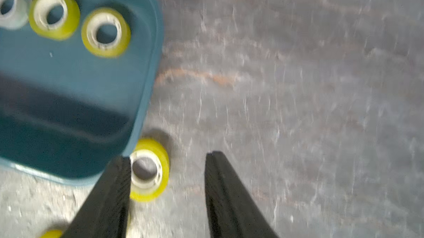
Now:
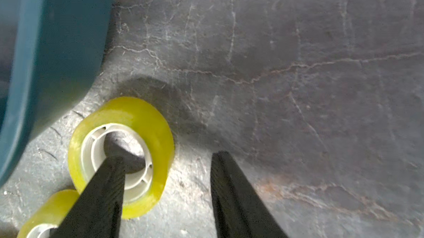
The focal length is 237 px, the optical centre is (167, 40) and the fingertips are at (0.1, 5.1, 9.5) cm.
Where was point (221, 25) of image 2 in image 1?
[195, 105]
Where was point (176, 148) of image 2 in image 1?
[170, 166]
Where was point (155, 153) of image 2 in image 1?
[163, 167]
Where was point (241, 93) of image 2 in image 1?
[202, 138]
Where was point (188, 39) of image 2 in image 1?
[179, 111]
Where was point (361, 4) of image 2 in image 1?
[251, 102]
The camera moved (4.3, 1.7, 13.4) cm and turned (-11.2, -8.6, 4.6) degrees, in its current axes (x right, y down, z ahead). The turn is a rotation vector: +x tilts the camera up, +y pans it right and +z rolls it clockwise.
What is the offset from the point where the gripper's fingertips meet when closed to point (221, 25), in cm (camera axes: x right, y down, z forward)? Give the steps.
Same point in image 1: (195, 105)
Lens distortion: small, but non-square pixels can throw off triangulation
Estimated depth: about 11.2 cm
Right of the camera = (x - centre x) * depth / focal length = (221 - 167) * 11.2 / 237 = 2.6 cm
Down from the camera = (y - centre y) * depth / focal length = (25 - 40) * 11.2 / 237 = -0.7 cm
From the fingertips = (right, down, depth) - fingertips = (2.6, -0.7, 11.2) - (0.1, 5.1, 9.5) = (2.5, -5.8, 1.7) cm
Between the fingers? no
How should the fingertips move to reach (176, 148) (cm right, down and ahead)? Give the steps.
Same point in image 1: (170, 166)
Lens distortion: small, but non-square pixels can throw off triangulation
Estimated depth: about 12.0 cm
Right of the camera: about 0.4 cm
Down from the camera: about 5.1 cm
From the fingertips = (right, down, depth) - fingertips = (0.4, 5.1, 12.0) - (0.1, 5.1, 9.5) = (0.3, 0.0, 2.5) cm
Between the fingers? no
